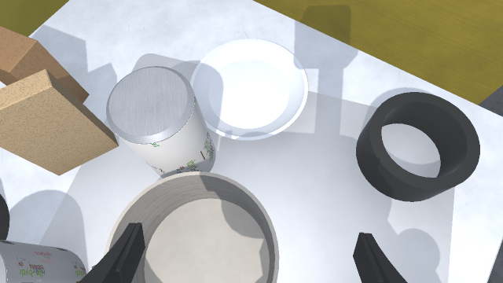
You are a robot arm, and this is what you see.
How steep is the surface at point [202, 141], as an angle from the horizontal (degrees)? 90
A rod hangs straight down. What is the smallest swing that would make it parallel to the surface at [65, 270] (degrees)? 0
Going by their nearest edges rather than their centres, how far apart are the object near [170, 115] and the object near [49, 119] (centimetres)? 4.4
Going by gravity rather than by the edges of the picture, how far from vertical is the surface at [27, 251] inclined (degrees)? 0
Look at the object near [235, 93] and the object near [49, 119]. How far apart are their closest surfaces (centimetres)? 9.1
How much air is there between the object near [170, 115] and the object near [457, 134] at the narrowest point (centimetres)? 14.9
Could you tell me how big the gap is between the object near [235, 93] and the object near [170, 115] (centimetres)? 0.4
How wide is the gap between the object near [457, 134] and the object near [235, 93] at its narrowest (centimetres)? 6.6
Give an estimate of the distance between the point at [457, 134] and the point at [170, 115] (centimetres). 26.5
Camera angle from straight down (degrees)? 23
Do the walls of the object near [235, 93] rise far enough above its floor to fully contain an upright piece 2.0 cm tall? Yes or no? No
